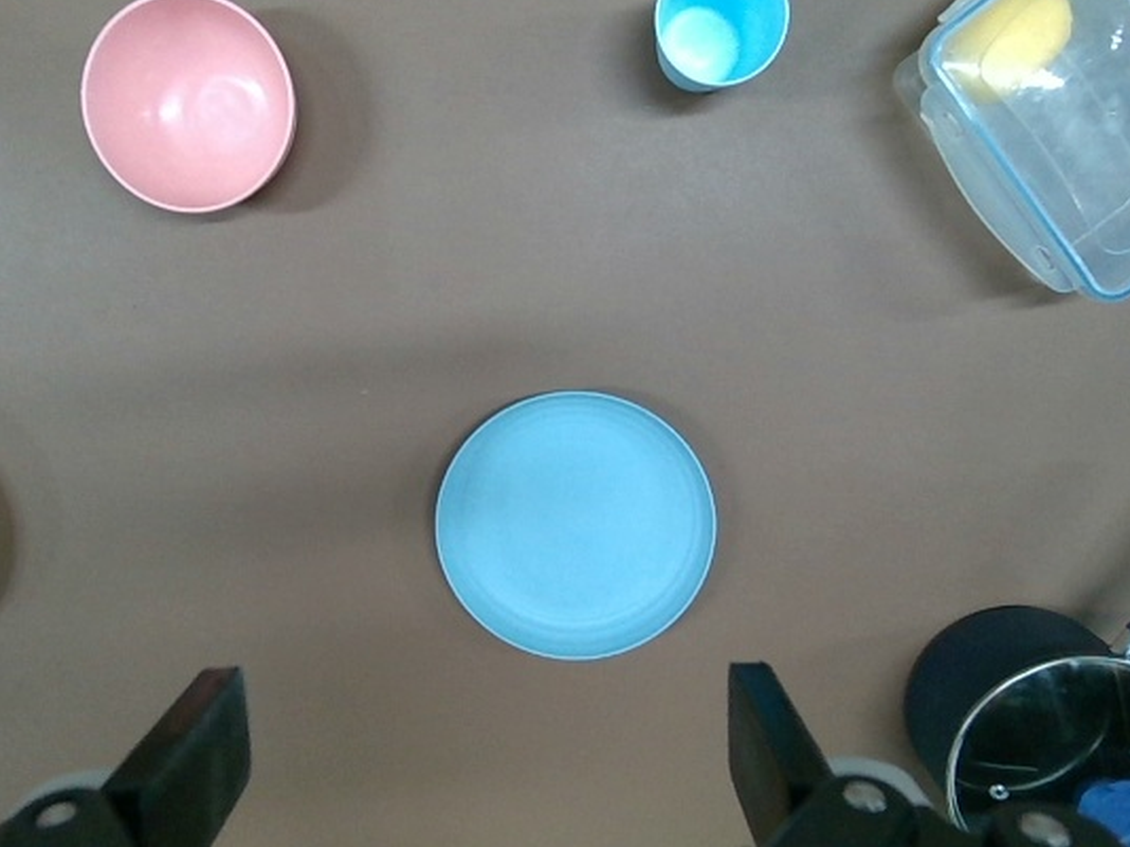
Query: Tell me if the blue plate at pixel (574, 507) is wider than 0.1m. (Y/N)
Result: Y.
Query: Tell me the distance from the viewpoint to the pink plate at pixel (189, 94). Round it.
Result: ~0.55m.
Query: How far back from the lens is the blue plate at pixel (574, 507)? Round it.
Result: ~0.60m.
